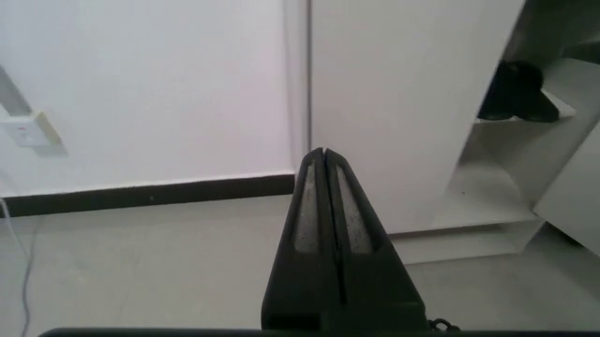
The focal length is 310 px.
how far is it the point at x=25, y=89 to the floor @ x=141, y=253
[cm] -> 36.1 centimetres
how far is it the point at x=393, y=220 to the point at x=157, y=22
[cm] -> 49.9 centimetres
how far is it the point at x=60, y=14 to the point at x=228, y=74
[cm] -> 26.2 centimetres
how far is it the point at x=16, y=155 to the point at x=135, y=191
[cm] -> 22.4 centimetres
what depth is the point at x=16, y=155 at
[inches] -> 23.3 inches
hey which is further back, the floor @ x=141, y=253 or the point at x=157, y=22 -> the floor @ x=141, y=253
